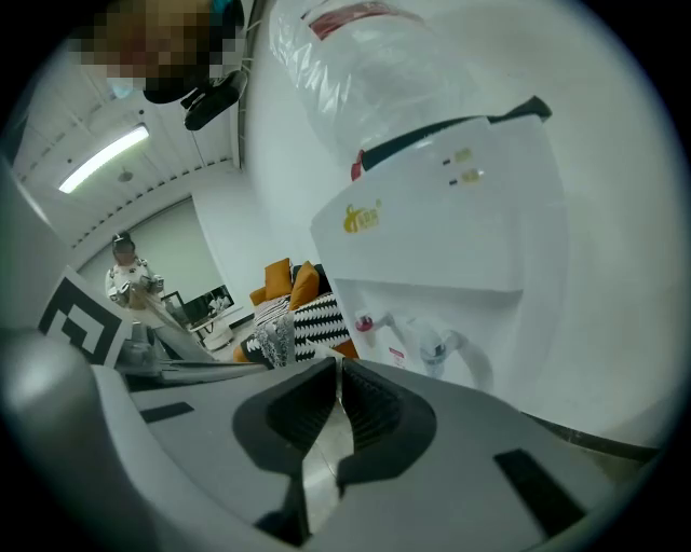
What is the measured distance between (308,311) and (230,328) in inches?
104.65

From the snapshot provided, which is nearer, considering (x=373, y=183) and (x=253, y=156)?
(x=373, y=183)

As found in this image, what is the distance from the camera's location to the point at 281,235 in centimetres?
182.2

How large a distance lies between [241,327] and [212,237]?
161.7cm

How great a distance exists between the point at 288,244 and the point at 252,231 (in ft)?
4.392

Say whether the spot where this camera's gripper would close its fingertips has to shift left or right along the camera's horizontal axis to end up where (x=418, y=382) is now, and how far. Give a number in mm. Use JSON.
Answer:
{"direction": "right", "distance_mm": 45}

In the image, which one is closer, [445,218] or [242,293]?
[445,218]

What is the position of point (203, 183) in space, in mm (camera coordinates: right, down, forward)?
(-2454, -1702, 2088)

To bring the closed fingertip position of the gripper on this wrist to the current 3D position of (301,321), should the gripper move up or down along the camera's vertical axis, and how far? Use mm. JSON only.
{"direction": "down", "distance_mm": 115}

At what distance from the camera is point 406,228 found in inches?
4.57

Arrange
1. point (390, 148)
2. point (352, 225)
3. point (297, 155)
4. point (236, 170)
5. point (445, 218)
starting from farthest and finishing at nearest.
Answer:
point (236, 170), point (297, 155), point (352, 225), point (390, 148), point (445, 218)

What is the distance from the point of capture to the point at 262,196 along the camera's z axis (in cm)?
183.6

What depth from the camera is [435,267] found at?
4.34 inches

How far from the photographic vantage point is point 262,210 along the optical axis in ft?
6.996

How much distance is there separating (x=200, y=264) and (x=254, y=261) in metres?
1.034

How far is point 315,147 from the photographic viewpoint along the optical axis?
666 millimetres

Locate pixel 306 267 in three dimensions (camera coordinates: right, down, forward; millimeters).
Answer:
(-259, -87, 1118)

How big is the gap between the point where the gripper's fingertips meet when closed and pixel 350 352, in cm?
68.9

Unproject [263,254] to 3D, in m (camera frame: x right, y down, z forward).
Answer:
(-1.360, -0.437, 2.622)

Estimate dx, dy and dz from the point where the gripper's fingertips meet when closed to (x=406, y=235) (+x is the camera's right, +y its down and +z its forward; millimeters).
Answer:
(56, -88, 13)

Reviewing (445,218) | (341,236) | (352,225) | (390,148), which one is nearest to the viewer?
(445,218)

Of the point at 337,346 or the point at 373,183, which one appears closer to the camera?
the point at 373,183

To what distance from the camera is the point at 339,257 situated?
222mm

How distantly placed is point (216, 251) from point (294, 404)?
3.131 meters

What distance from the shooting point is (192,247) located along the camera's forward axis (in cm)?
224.1

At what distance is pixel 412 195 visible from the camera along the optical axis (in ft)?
0.327

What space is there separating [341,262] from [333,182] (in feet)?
2.095
